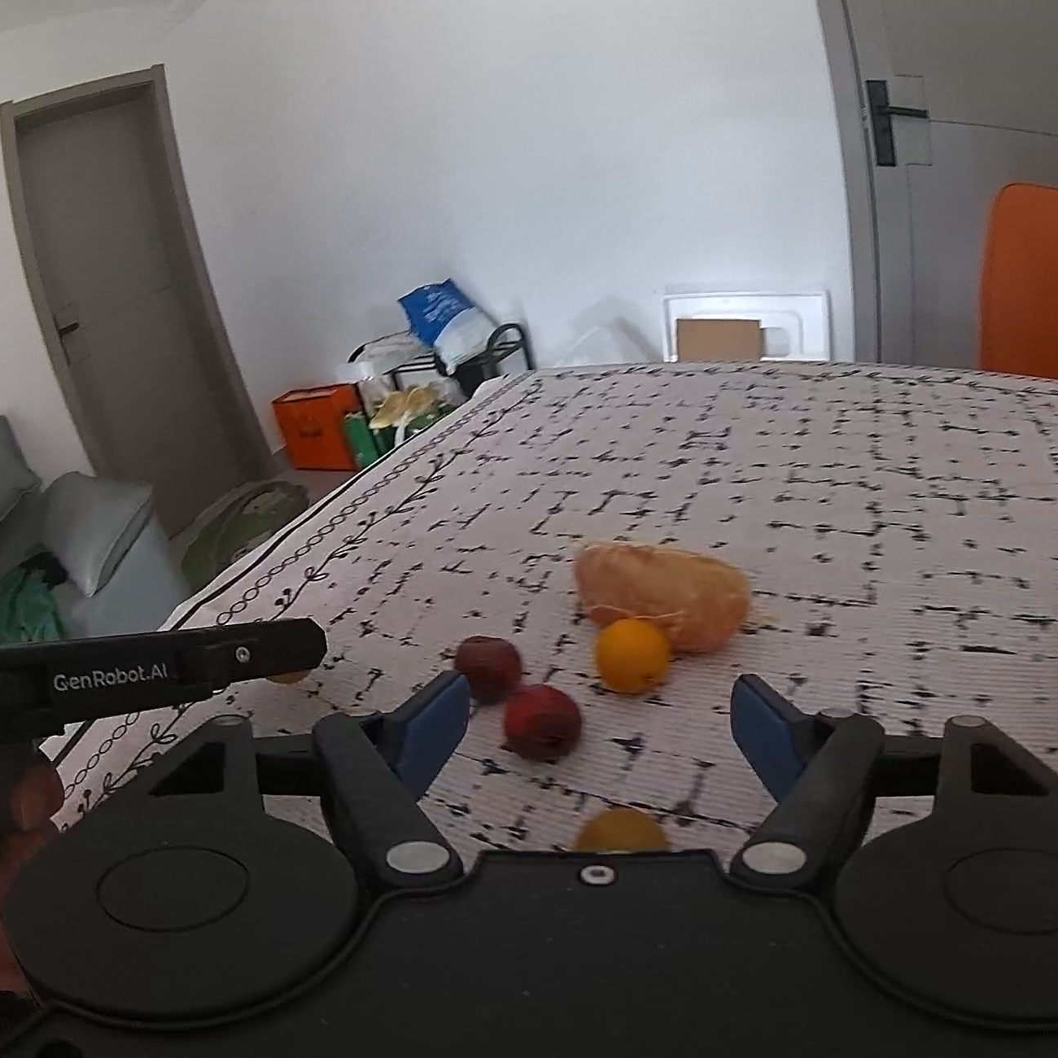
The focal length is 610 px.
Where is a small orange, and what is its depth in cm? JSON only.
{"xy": [633, 653], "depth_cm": 19.5}
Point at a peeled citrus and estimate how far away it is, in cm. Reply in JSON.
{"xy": [661, 596], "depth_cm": 20.6}
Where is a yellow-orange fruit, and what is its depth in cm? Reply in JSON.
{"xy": [621, 828], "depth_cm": 13.9}
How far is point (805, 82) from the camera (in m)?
1.143
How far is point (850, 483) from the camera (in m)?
0.280
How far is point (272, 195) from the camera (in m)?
1.895
